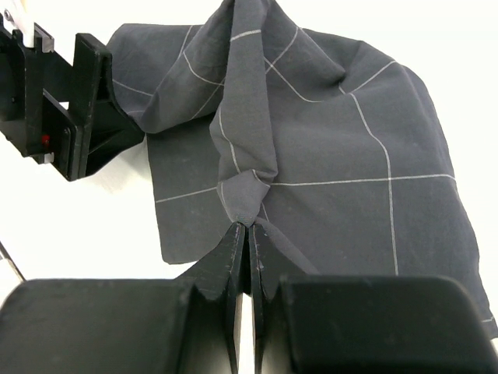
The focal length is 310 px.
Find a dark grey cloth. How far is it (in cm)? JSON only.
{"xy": [285, 128], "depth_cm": 23.4}
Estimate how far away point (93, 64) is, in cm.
17.6
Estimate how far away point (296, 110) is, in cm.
23.8
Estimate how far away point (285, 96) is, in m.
0.239
